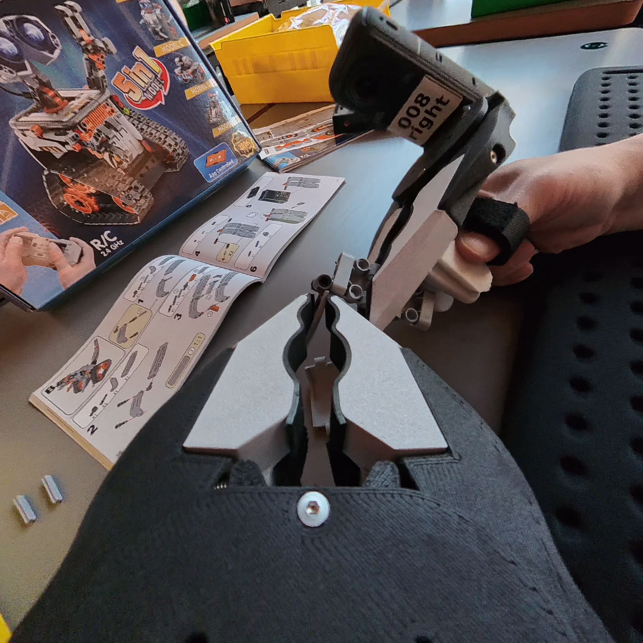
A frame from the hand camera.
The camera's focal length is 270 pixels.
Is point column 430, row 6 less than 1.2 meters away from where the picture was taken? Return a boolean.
True
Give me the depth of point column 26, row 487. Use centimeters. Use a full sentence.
Point column 26, row 487 lies at roughly 18.4 centimeters from the camera.
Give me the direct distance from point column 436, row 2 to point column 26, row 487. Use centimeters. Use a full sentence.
The Euclidean distance from point column 436, row 2 to point column 26, row 487 measures 126.0 centimeters.
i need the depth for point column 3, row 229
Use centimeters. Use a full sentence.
From where the picture was taken, point column 3, row 229 is about 23.5 centimeters away.
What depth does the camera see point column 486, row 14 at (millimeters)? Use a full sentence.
From where the picture was taken, point column 486, row 14 is about 585 millimeters away.
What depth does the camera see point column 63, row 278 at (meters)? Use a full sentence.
The depth of point column 63, row 278 is 0.260 meters.
